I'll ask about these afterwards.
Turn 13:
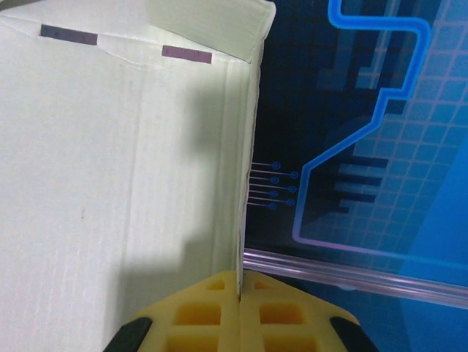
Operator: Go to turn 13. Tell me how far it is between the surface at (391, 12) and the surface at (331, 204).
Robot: 36.3cm.
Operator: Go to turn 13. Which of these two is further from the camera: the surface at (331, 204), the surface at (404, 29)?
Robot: The surface at (331, 204).
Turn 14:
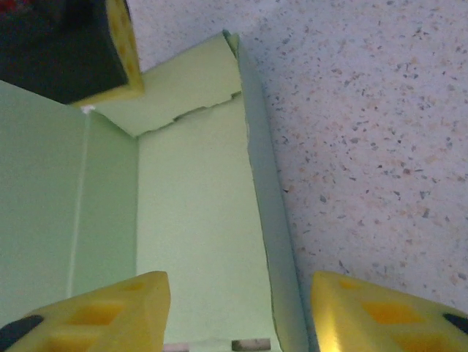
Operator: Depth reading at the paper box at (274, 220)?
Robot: 12.9cm.
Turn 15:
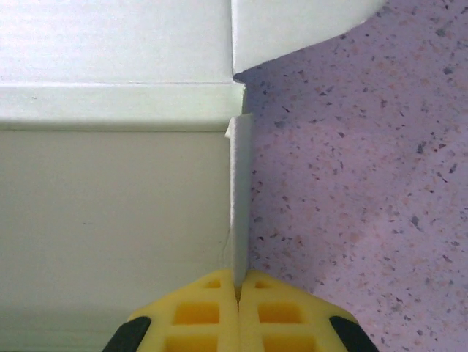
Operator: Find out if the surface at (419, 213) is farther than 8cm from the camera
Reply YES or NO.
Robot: YES.
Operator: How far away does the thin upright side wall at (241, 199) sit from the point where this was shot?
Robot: 8.3cm.
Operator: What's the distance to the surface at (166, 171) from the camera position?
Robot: 12.6cm.
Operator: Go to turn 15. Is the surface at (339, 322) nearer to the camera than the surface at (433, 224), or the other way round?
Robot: The surface at (339, 322).
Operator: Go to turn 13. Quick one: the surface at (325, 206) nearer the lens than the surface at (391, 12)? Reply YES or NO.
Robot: NO.
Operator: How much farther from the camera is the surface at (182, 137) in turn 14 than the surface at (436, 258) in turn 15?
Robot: 7.4cm.
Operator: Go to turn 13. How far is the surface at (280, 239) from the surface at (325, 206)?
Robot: 15.1cm.
